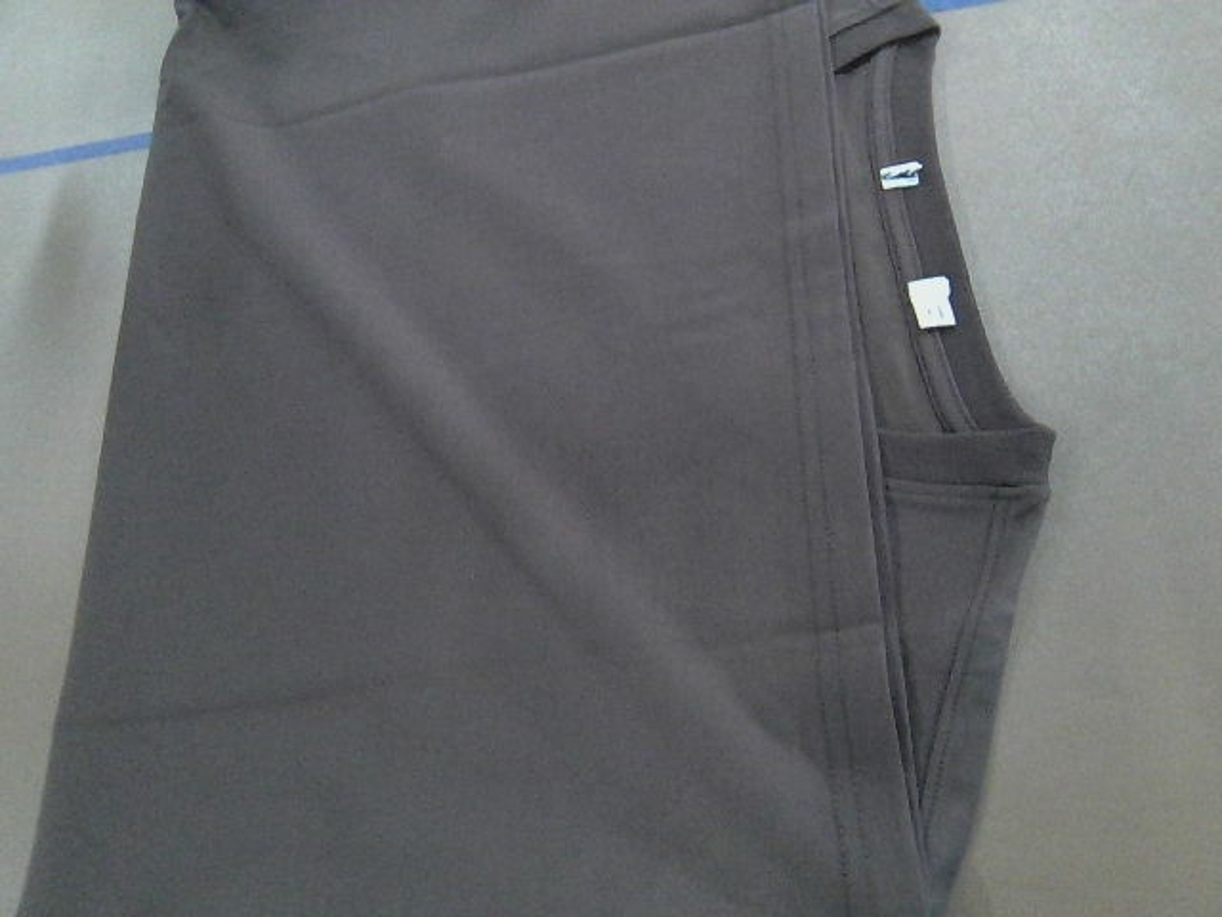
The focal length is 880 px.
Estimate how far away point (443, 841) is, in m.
0.29
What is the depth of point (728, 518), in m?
0.30
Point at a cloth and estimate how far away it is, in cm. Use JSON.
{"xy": [562, 530], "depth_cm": 31.6}
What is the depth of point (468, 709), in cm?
30.2
